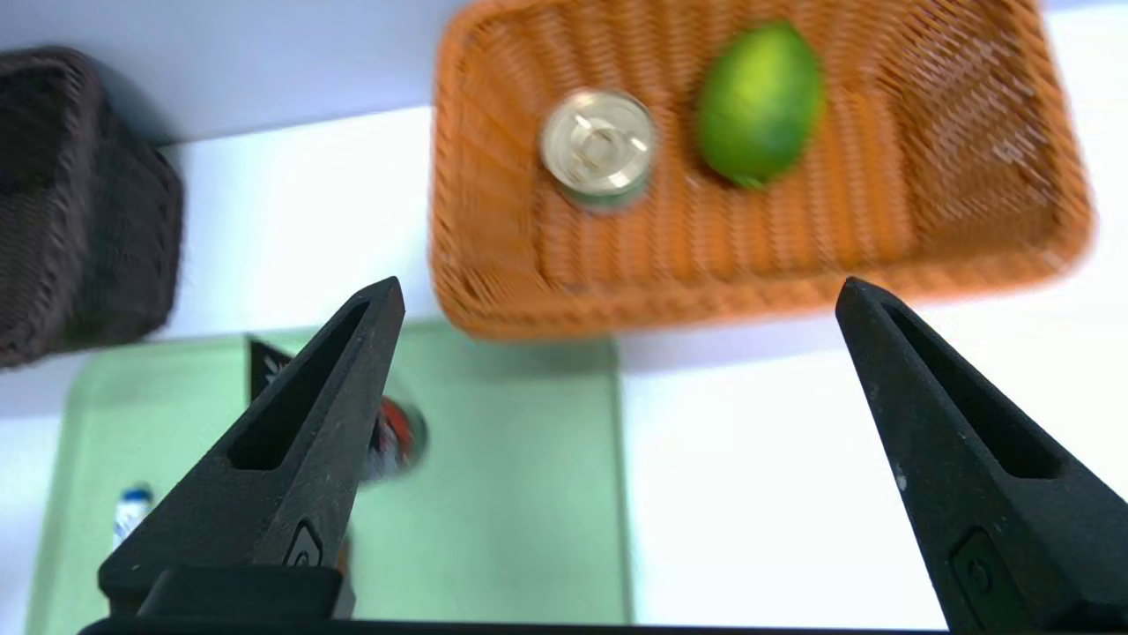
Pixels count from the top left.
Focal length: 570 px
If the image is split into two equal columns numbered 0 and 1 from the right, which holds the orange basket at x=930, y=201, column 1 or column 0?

column 0

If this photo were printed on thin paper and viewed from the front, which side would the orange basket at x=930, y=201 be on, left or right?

right

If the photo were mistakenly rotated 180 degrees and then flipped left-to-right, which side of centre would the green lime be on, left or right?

right

